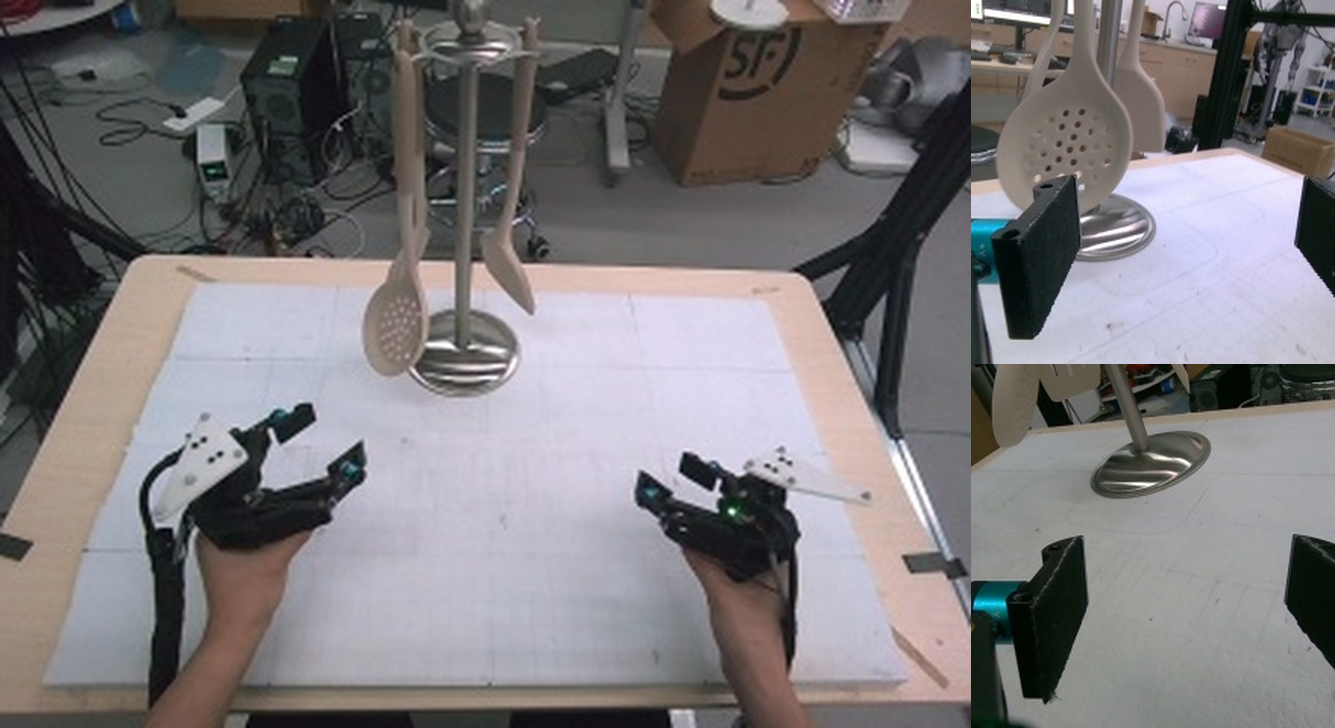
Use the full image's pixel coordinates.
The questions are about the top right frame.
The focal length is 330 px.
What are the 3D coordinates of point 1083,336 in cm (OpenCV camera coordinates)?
(-4.9, 10.9, 23.3)

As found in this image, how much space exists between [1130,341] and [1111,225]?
0.465 ft

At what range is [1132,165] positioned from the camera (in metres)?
0.55

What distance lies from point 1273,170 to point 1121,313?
1.550 feet

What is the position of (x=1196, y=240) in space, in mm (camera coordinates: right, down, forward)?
(48, 65, 369)

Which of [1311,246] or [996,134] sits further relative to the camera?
[996,134]

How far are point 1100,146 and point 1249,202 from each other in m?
0.30

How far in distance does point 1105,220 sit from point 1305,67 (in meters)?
4.77

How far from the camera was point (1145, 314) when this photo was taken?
0.26 meters

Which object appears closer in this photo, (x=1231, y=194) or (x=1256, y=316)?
(x=1256, y=316)

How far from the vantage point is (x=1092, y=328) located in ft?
0.79

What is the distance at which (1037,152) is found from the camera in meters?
0.25

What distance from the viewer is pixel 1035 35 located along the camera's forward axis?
1989 millimetres

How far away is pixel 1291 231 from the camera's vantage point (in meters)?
0.42

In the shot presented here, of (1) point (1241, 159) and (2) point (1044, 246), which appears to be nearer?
(2) point (1044, 246)

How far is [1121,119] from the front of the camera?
0.25m

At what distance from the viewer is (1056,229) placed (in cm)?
8.5
